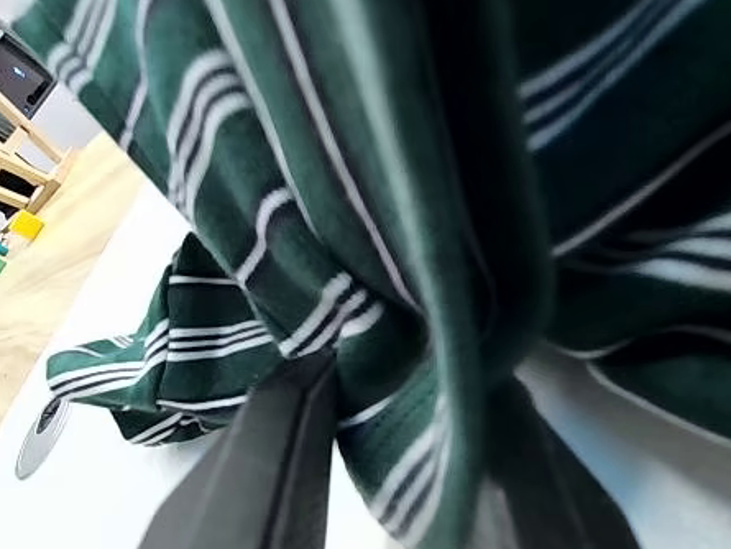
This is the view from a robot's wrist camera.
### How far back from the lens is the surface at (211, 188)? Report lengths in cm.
9.4

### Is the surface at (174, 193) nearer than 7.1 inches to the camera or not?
Yes.

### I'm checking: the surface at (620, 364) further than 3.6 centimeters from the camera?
Yes.

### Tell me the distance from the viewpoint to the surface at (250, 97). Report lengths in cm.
7.9

